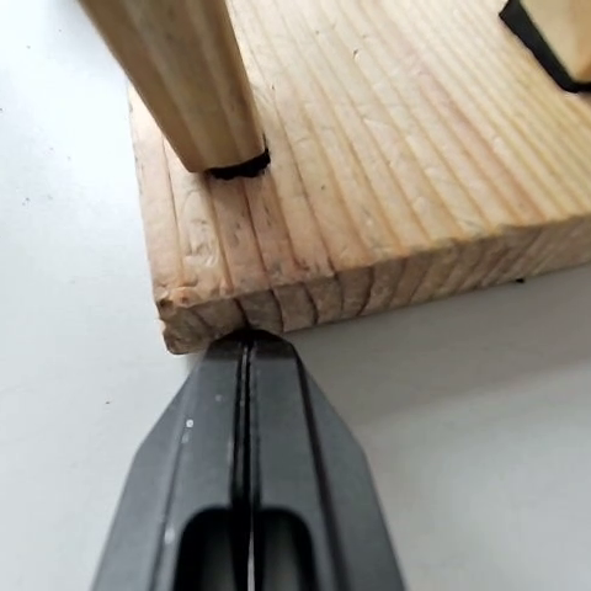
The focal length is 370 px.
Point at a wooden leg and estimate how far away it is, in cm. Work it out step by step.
Position in the image: (175, 48)
Endpoints: (143, 98), (236, 40)
Size in the image = sqrt((236 - 143)^2 + (98 - 40)^2) = 110 px
Actual size: about 2.0 cm
Distance = focal length * actual size / size in the image = 370 * 2.0 / 110 = 6.7 cm
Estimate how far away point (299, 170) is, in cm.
8.9
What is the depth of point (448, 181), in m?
0.086
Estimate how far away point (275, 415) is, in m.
0.068
